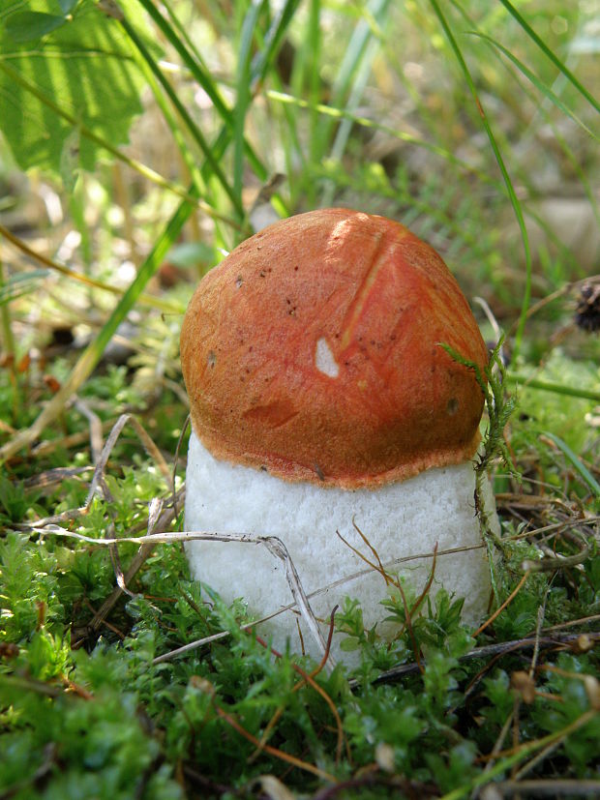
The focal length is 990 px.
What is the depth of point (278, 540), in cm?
17.7
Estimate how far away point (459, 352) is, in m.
0.179
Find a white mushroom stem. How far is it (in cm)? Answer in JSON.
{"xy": [325, 551], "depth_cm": 18.0}
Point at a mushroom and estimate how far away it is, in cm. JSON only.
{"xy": [332, 417], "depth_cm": 17.3}
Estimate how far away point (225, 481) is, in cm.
18.6
